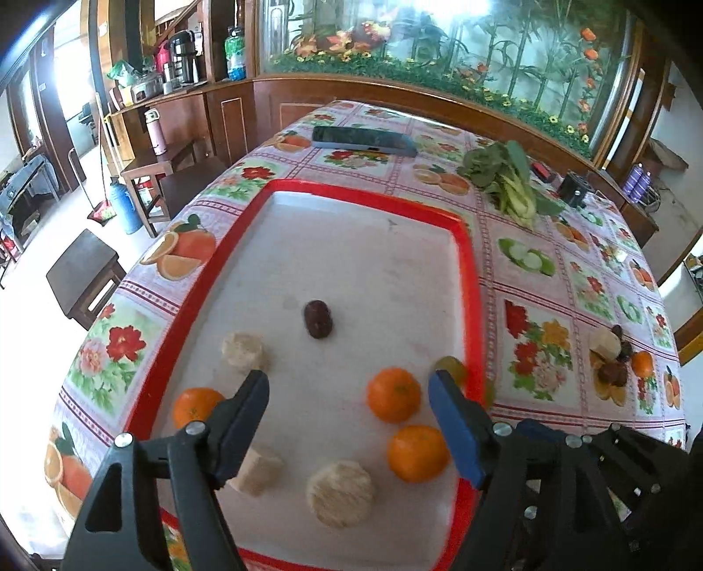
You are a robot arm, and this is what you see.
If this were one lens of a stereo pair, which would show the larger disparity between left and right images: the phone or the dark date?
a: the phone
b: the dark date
b: the dark date

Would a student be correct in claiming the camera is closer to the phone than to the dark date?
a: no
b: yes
a: no

